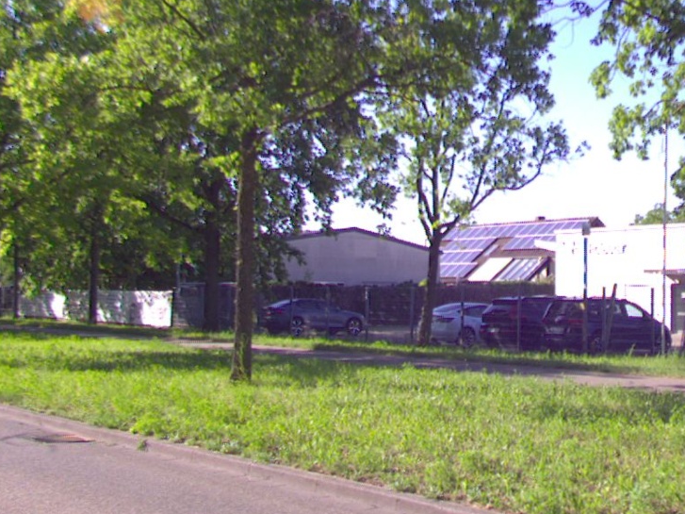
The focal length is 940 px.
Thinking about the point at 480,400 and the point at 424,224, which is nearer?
the point at 480,400

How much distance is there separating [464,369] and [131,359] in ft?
25.3

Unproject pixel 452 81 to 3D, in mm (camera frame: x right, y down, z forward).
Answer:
(1832, -2825, 15549)

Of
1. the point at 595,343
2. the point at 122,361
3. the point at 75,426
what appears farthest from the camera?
the point at 595,343

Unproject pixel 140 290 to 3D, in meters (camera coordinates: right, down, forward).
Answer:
(-10.44, 1.78, 53.97)

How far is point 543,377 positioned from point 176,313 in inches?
1228

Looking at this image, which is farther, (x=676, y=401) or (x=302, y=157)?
(x=302, y=157)

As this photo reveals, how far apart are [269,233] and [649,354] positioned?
16129 millimetres

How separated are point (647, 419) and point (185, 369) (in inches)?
424

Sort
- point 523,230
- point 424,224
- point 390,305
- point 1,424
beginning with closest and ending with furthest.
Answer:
1. point 1,424
2. point 424,224
3. point 390,305
4. point 523,230

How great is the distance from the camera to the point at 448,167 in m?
17.0

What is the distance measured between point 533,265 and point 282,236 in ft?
98.9

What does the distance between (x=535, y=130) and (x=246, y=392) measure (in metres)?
14.3

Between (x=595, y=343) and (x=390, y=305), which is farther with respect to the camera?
(x=390, y=305)

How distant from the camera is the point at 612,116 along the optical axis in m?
18.3

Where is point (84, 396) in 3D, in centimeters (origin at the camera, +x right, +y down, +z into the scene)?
(-338, 185, 1373)

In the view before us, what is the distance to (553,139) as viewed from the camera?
2320cm

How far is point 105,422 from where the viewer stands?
36.9 feet

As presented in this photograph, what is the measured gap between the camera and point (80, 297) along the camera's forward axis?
55.2m

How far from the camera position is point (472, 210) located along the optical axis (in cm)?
2432

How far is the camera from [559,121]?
75.1 feet

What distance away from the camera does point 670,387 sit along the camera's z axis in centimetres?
1357

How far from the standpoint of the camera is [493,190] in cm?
2366
